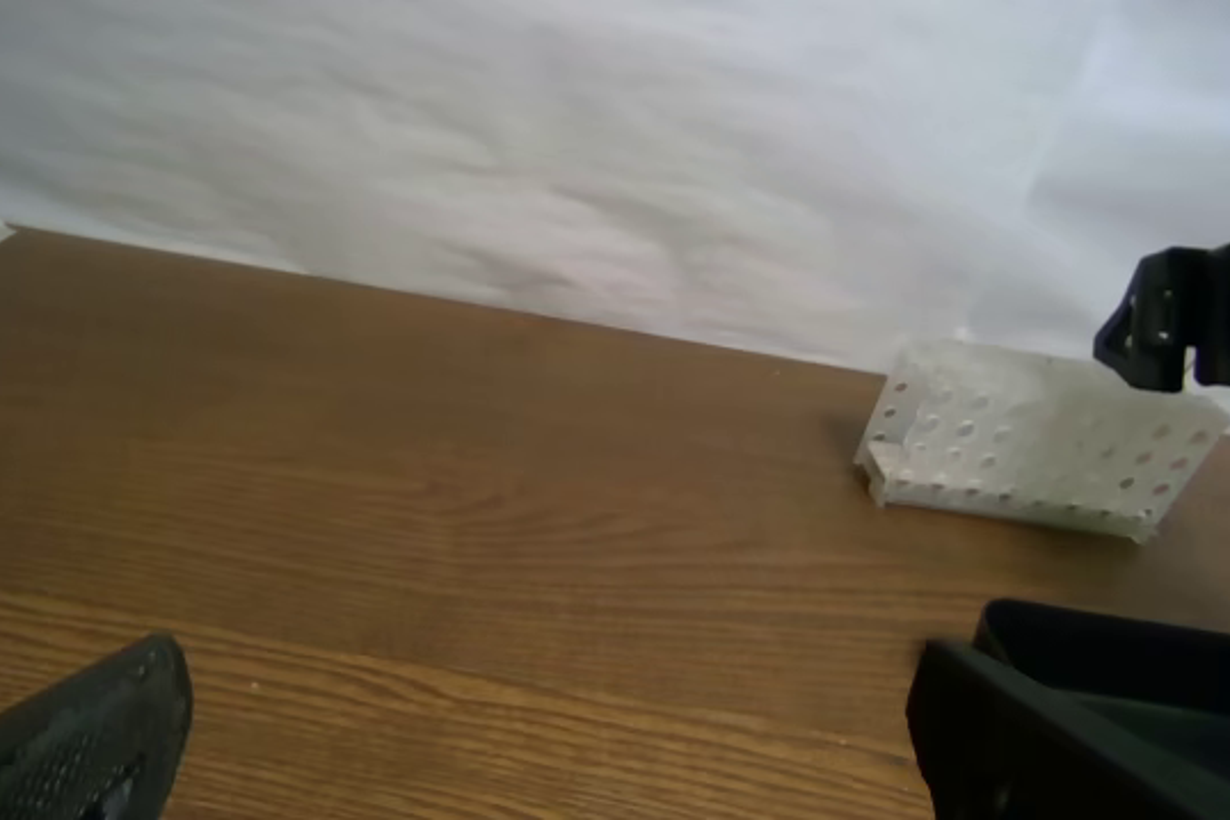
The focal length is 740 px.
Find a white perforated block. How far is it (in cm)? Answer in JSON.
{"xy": [1013, 435], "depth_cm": 44.2}
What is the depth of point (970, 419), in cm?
44.0
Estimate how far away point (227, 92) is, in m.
0.58
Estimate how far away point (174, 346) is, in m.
0.51
